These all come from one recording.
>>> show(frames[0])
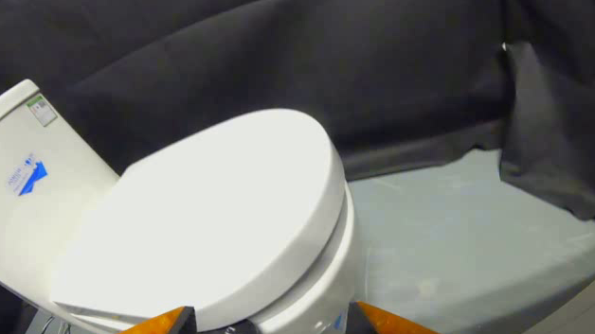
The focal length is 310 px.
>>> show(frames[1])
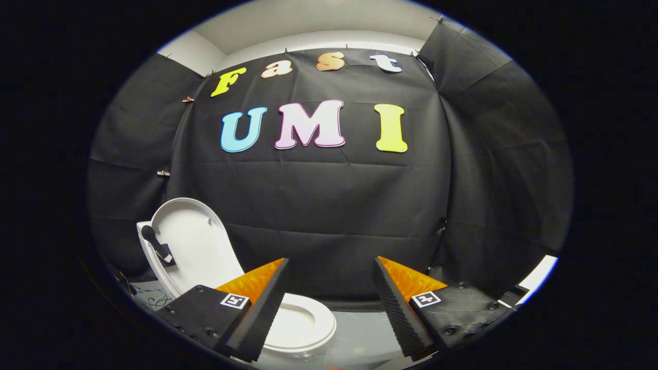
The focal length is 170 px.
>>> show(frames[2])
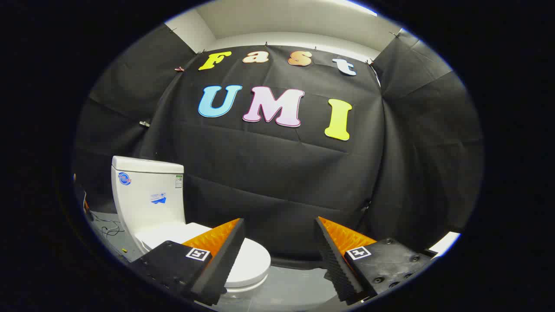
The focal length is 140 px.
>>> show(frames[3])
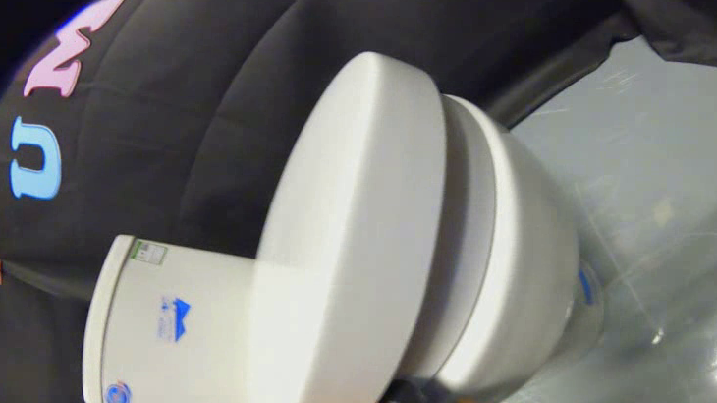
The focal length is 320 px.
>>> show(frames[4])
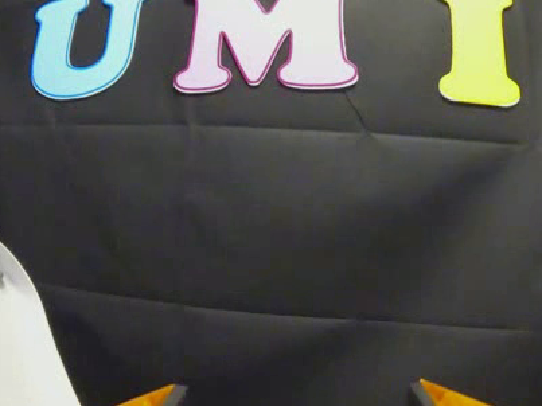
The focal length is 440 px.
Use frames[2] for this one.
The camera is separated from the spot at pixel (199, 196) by 75.3 cm.
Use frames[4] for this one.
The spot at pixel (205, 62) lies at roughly 83.3 cm from the camera.
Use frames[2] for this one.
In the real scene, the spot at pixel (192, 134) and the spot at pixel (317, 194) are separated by 93.2 cm, point to point.
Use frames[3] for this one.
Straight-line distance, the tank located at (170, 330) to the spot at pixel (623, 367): 63.0 cm.
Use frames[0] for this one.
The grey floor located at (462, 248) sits 53.7 cm from the camera.
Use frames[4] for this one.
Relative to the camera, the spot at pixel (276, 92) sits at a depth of 79.4 cm.
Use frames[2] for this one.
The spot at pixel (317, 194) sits 73.2 cm from the camera.
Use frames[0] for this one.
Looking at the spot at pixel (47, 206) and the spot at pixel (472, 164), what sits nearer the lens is the spot at pixel (47, 206).
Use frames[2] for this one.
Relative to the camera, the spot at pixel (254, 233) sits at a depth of 71.2 cm.
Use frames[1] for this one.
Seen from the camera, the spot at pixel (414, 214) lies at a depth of 71.8 cm.
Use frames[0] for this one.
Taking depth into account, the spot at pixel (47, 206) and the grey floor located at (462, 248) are 76.8 cm apart.
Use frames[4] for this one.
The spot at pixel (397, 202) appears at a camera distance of 72.4 cm.
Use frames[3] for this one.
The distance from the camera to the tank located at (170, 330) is 39.6 cm.
